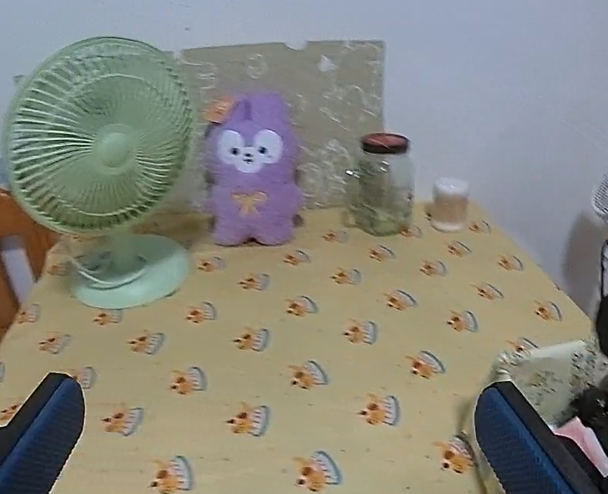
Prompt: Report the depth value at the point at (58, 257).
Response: about 67.3 cm

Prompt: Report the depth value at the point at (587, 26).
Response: about 70.5 cm

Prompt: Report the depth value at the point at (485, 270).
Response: about 61.1 cm

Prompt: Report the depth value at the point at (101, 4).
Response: about 60.0 cm

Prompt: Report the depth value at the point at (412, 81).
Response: about 72.5 cm

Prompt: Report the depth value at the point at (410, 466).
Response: about 34.8 cm

